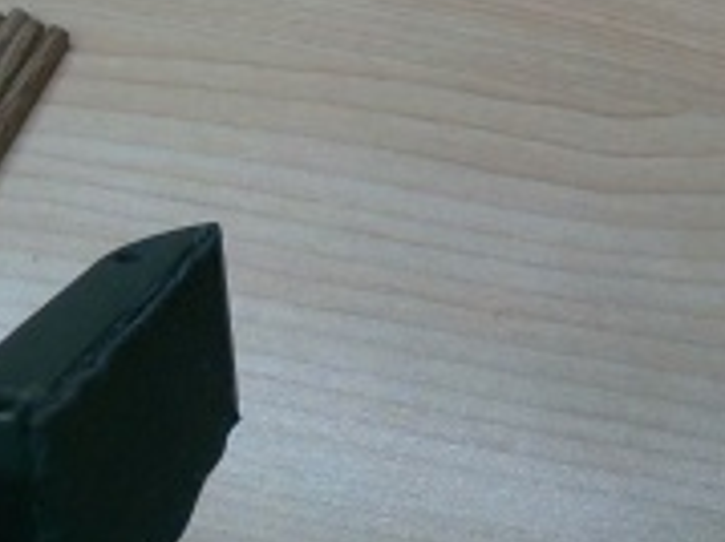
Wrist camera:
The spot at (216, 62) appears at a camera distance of 0.20 metres.
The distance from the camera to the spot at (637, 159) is 0.17 metres.
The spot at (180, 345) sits 0.09 metres from the camera.
